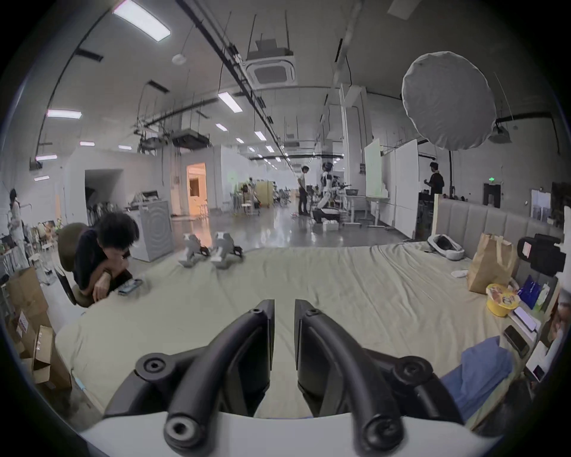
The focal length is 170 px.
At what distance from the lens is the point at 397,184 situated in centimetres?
298.1

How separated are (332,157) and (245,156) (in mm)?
4038

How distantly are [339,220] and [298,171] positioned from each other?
13.082 ft

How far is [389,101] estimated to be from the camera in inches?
192.16

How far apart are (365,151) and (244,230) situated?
3951 millimetres

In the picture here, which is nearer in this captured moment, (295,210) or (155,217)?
(155,217)

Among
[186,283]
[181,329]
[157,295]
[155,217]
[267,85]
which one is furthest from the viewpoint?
[267,85]

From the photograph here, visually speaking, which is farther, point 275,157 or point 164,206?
point 275,157

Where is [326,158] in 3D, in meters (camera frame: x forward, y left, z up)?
(6.859, -1.812, 3.131)

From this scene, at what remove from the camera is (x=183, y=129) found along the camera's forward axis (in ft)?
17.570

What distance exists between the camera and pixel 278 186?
23.966 ft

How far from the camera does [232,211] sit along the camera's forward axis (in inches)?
263.44

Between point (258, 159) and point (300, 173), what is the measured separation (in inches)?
79.46

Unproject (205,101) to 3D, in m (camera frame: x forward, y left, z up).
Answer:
(3.667, 2.357, 3.759)

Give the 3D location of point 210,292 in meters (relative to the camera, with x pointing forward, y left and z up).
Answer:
(0.599, 0.297, -0.251)

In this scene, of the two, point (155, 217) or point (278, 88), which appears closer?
point (155, 217)

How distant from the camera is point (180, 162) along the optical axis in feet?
21.111

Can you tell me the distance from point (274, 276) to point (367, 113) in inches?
278.55

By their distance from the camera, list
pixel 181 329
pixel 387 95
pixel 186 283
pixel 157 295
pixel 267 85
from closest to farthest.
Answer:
1. pixel 181 329
2. pixel 157 295
3. pixel 186 283
4. pixel 267 85
5. pixel 387 95

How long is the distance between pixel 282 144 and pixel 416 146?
20.965 feet

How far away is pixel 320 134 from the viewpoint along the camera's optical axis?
6835 mm

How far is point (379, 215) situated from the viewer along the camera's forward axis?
13.687ft

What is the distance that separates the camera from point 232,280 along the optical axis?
70.3cm
